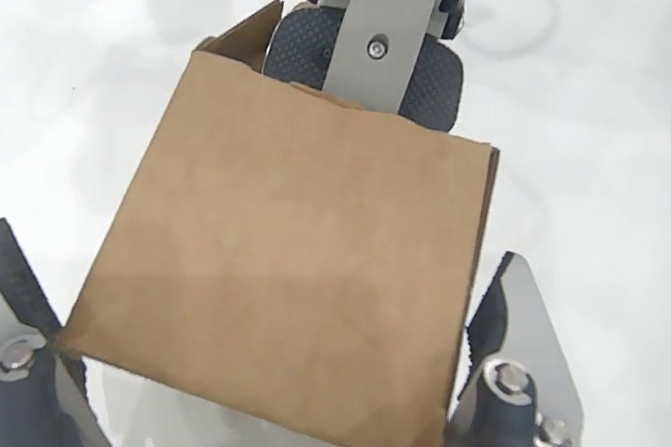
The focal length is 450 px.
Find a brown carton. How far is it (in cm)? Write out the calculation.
Position in the image: (301, 259)
Edges: (137, 171), (468, 291)
Size in the image = sqrt((468 - 137)^2 + (291 - 171)^2) = 352 px
Real size ≈ 8.1 cm
Depth = focal length * real size / size in the image = 450 * 8.1 / 352 = 10.4 cm
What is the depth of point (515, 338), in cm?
9.2
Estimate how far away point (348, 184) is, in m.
0.104
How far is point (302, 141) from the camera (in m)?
0.106
